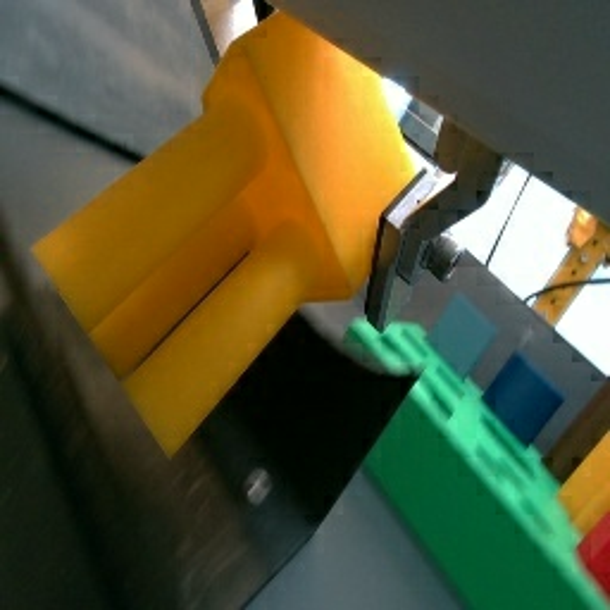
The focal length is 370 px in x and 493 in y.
When the point at <139, 453> and the point at <508, 465> are compared by distance to the camera, the closer is the point at <139, 453>.
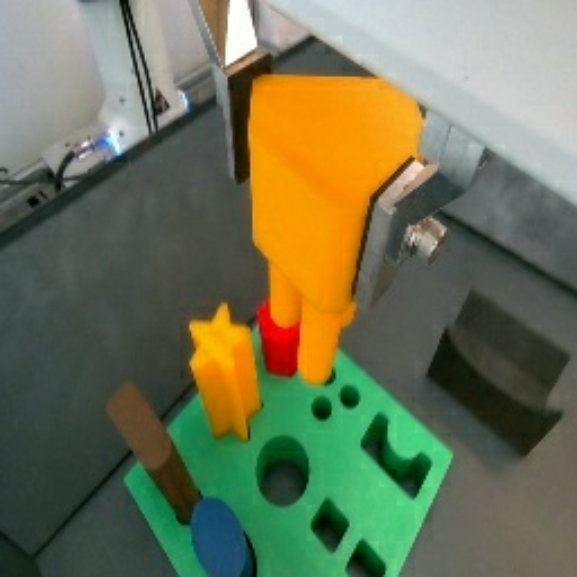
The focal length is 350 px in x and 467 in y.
When the point at <431, 429> and the point at <560, 289> are compared by distance to the camera, the closer is the point at <431, 429>.
